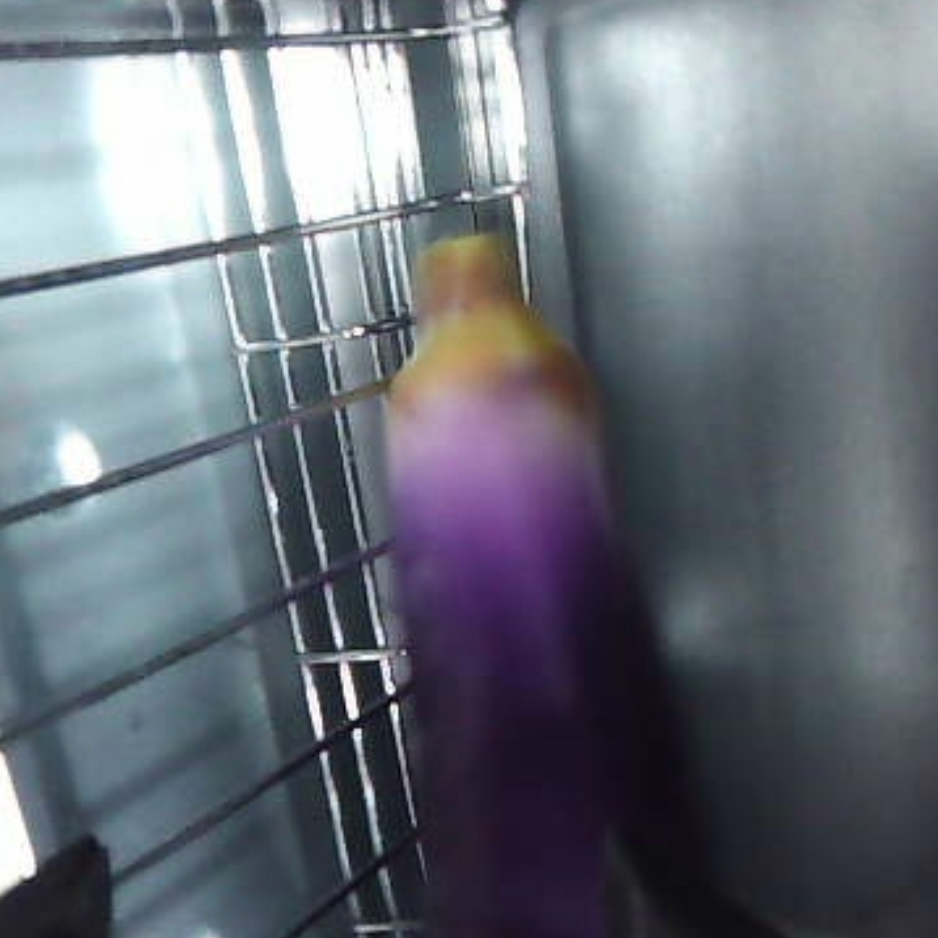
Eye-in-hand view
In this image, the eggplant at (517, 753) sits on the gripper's right.
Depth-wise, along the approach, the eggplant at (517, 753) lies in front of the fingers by 6 cm.
